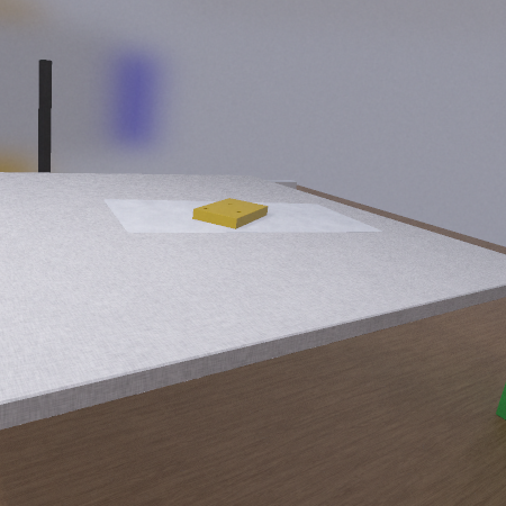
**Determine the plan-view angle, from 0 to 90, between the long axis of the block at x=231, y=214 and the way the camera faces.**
20 degrees

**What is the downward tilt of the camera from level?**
17 degrees

